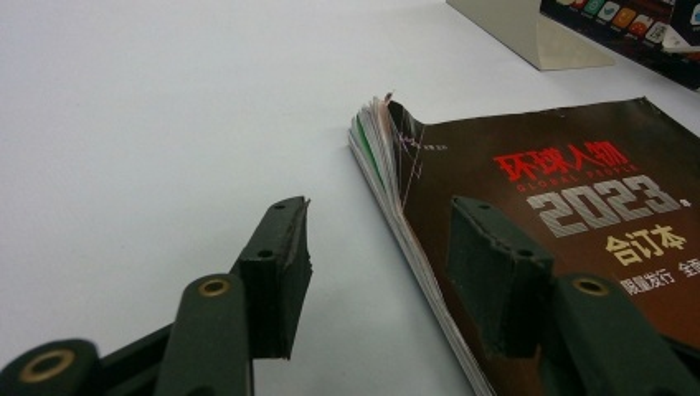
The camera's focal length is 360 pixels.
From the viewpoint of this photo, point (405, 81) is 23.5 cm away.
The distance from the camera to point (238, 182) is 15.8 cm.
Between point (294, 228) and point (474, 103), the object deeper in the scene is point (474, 103).
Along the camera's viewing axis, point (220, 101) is 19.7 cm out.
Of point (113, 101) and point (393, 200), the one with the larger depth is point (113, 101).
